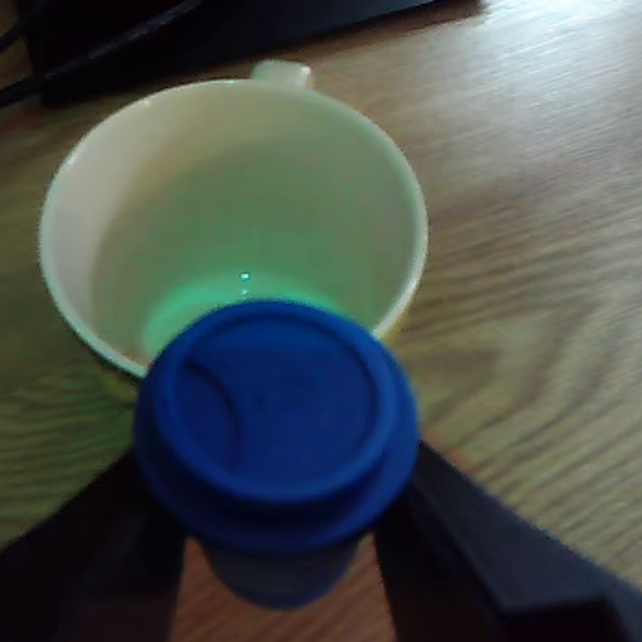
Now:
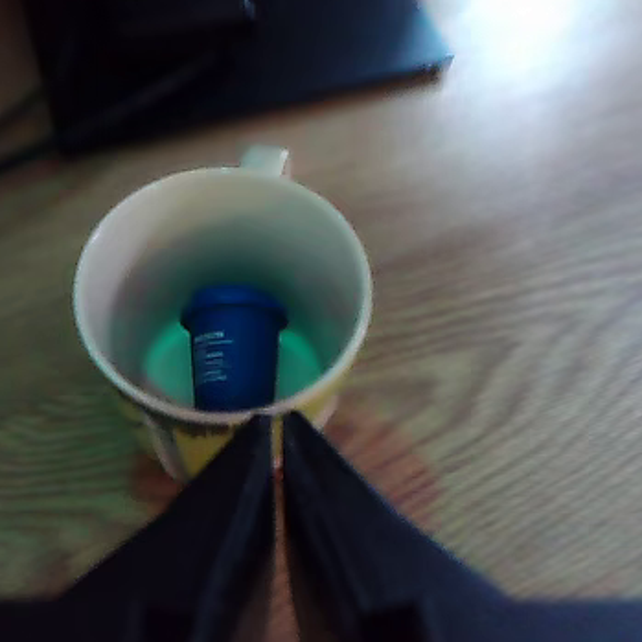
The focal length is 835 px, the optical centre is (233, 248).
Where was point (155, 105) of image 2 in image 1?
[151, 45]
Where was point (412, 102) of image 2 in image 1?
[451, 35]
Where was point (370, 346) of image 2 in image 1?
[416, 310]
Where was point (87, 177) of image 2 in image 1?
[73, 129]
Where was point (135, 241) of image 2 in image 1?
[122, 175]
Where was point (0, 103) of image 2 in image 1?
out of view
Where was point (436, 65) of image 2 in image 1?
out of view
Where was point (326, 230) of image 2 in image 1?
[363, 151]
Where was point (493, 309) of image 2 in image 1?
[563, 265]
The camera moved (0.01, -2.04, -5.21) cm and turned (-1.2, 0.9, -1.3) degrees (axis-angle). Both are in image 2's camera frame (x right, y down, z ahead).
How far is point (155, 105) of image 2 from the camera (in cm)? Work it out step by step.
Same point in image 1: (151, 45)
Lens distortion: small
Without the rotation = (151, 45) rotated by (1.2, -0.9, 1.3) degrees = (142, 24)
Shift in y = 24 − 105 = -81 px
Pixels from centre = 24 − 248 = -224 px
Depth = (focal length × move down − pixels from centre × move ahead) ÷ shift = (835 × (-2.04) − (-224) × (-5.21)) ÷ (-81) = (-1703.4 − 1167.04) ÷ (-81) = -2870.44 ÷ (-81) = 35.4 cm
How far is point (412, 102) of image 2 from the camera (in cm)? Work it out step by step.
Same point in image 1: (451, 35)
Lens distortion: small
Without the rotation = (451, 35) rotated by (1.2, -0.9, 1.3) degrees = (443, 22)
Shift in y = 22 − 102 = -80 px
Pixels from centre = 22 − 248 = -226 px
Depth = (focal length × move down − pixels from centre × move ahead) ÷ shift = (835 × (-2.04) − (-226) × (-5.21)) ÷ (-80) = (-1703.4 − 1177.46) ÷ (-80) = -2880.86 ÷ (-80) = 36.0 cm
